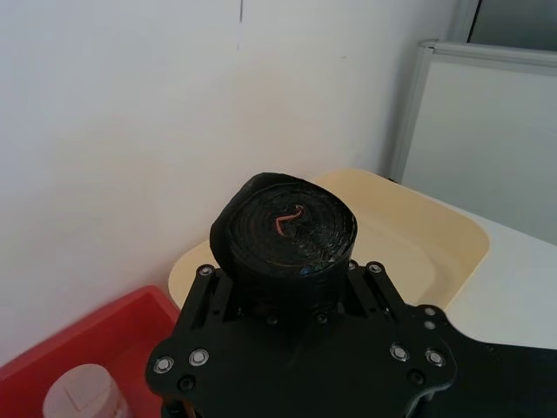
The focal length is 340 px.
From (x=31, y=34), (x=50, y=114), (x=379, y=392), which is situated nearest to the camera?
(x=379, y=392)

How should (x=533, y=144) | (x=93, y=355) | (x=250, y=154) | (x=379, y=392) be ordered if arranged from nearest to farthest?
(x=379, y=392)
(x=93, y=355)
(x=250, y=154)
(x=533, y=144)

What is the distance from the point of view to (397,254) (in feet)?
1.647

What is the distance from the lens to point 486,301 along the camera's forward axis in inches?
17.24

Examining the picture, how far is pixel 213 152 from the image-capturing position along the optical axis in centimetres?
38.7

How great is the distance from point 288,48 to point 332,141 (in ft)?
0.613

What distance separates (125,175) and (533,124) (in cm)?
57.3

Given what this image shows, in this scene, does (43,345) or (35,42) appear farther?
(43,345)

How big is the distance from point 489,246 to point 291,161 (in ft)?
0.907

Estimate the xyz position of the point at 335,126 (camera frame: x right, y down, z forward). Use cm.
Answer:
(9.0, -13.7, 54.3)

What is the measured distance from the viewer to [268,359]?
9.9 cm

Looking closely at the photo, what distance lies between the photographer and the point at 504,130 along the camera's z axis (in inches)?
21.30

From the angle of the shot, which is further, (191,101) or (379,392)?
(191,101)

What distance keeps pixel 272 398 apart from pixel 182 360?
2.9cm

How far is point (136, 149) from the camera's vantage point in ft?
1.038

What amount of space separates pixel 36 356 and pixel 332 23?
19.33 inches

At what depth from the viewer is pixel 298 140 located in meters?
0.490

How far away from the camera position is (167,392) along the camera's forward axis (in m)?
0.092

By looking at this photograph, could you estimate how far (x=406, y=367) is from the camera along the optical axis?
0.313 feet

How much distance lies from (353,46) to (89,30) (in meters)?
0.357

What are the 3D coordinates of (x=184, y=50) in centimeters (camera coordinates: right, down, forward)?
(-8.6, -14.8, 31.1)

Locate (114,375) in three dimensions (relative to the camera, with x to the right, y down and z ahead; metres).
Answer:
(-0.175, 0.173, 0.362)

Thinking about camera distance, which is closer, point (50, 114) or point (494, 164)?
point (50, 114)
